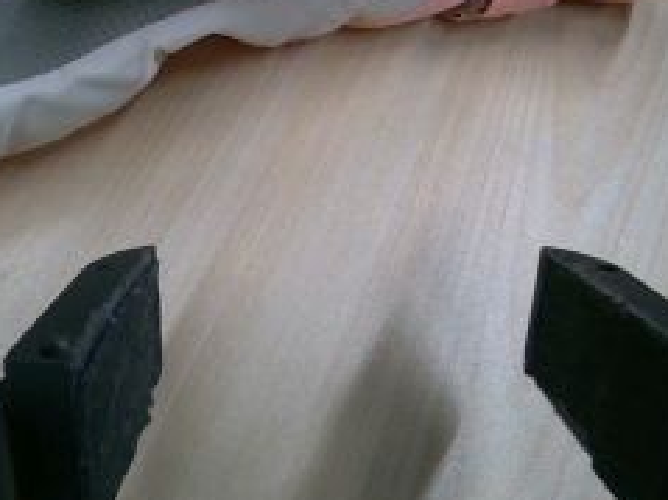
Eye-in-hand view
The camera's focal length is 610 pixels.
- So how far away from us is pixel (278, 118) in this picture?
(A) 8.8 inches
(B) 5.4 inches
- B
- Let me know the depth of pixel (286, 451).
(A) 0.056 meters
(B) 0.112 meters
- B
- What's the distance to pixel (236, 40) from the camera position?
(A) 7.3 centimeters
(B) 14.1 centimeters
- B
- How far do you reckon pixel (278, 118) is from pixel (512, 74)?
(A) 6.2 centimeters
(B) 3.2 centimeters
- A
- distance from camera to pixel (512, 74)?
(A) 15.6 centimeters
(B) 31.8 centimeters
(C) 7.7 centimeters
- A
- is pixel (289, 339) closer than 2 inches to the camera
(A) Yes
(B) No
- B
